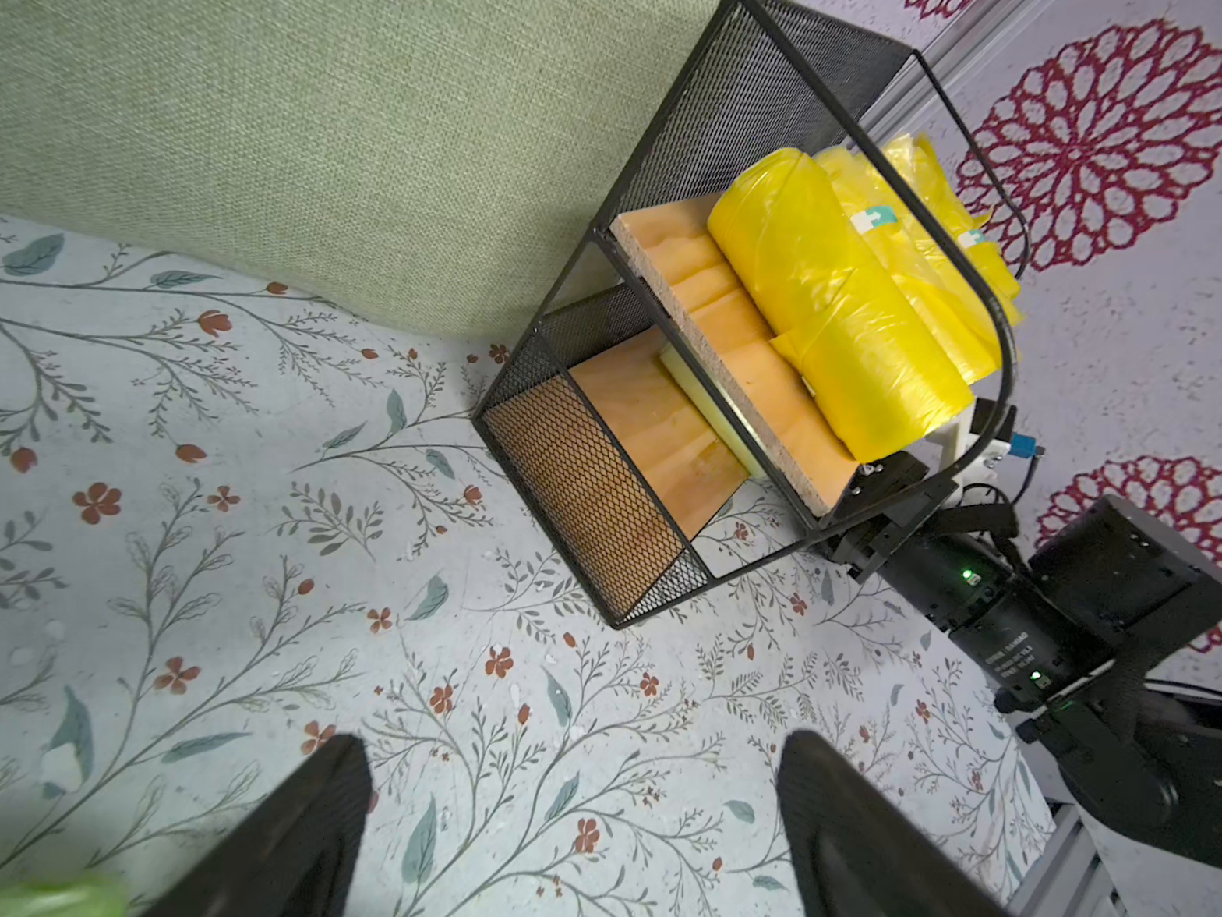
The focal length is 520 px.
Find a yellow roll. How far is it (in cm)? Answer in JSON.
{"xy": [881, 375], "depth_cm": 21.6}
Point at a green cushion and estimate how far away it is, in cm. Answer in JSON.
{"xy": [382, 154], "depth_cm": 21.7}
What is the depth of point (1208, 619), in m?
0.247
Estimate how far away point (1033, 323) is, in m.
0.556
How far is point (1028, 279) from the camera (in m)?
0.558
